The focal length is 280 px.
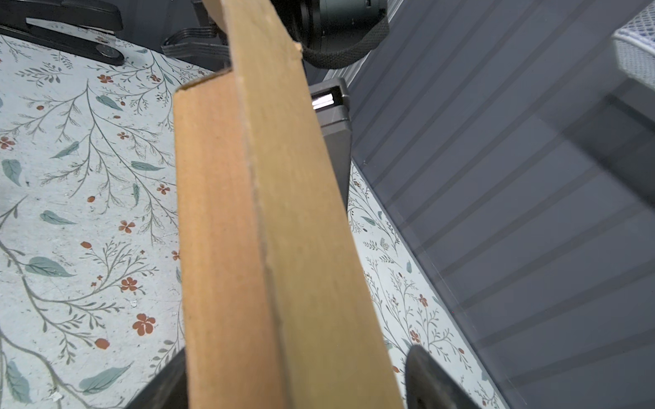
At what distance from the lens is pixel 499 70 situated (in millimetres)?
487

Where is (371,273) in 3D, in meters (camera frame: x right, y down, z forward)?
(0.063, 0.097, 0.435)

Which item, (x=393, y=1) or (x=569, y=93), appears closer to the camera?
(x=569, y=93)

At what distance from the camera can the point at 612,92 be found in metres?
0.395

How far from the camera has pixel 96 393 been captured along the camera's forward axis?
0.181 metres

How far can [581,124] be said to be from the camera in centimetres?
41.5

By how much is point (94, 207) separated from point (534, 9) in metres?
0.642

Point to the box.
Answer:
(263, 237)

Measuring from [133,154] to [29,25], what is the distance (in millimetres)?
220

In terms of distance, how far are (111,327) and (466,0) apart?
2.250 feet

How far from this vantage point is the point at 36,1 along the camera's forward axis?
30.9 cm

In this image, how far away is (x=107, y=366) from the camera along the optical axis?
19.2 cm

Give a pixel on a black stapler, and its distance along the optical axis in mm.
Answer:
[46,25], 329 mm

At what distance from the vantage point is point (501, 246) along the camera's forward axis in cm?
47.5

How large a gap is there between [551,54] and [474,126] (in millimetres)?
129

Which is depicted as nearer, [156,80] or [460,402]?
[460,402]

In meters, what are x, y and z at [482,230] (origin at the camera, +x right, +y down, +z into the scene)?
(0.254, 0.040, 0.496)

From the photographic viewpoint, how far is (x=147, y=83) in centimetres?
40.6
